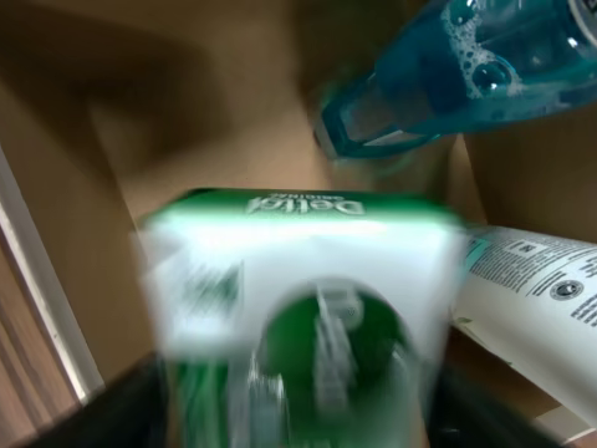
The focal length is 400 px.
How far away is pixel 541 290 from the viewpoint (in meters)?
0.120

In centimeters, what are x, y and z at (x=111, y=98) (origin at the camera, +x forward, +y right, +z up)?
(19.4, -9.0, 6.0)

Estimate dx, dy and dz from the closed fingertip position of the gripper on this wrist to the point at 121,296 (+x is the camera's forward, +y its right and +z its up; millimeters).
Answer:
(58, -68, 7)

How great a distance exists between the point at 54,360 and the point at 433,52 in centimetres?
21.8

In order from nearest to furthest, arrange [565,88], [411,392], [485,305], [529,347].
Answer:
[411,392] → [565,88] → [529,347] → [485,305]

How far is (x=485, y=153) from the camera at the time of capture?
0.205 meters

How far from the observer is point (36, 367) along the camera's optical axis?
20.2 cm

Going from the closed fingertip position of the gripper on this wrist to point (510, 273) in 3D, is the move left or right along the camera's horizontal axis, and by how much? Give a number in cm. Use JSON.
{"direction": "right", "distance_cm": 7.1}

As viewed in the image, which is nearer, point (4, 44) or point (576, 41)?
point (576, 41)

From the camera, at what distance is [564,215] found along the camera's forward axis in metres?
0.165

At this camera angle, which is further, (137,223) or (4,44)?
(137,223)

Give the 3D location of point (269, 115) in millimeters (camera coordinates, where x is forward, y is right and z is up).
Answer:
(205, -15, 55)

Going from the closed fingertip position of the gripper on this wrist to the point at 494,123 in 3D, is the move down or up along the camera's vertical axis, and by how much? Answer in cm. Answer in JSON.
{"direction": "up", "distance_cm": 6.2}

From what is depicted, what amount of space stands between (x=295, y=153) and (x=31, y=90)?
11.5 centimetres

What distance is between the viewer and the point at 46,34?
137 millimetres

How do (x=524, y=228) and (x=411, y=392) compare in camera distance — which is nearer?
(x=411, y=392)

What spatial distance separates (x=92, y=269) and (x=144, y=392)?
75mm

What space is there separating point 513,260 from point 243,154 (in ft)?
0.431

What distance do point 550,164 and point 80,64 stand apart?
20.0cm

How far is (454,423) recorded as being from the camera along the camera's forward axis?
0.238 ft

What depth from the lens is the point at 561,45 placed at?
83mm

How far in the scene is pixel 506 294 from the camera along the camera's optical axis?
0.427 ft

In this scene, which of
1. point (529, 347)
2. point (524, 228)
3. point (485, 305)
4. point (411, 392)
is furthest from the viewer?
point (524, 228)

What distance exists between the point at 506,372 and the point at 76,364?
0.157 meters

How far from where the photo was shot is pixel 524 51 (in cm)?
8.7

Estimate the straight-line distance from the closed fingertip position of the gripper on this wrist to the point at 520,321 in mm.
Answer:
71

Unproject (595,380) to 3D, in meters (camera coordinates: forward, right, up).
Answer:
(0.095, 0.071, -0.037)
